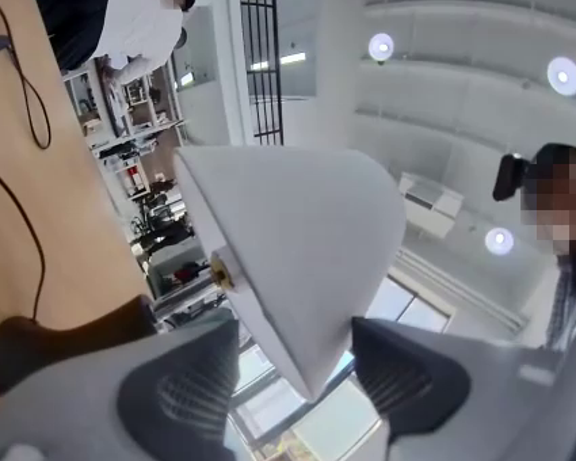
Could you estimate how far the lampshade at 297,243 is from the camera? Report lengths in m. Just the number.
0.091
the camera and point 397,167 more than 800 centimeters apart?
no
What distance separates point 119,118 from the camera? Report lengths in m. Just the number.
1.157
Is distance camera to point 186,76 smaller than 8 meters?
yes
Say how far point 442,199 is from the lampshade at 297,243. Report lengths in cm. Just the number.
425.0
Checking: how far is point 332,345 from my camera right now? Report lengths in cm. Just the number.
9.3
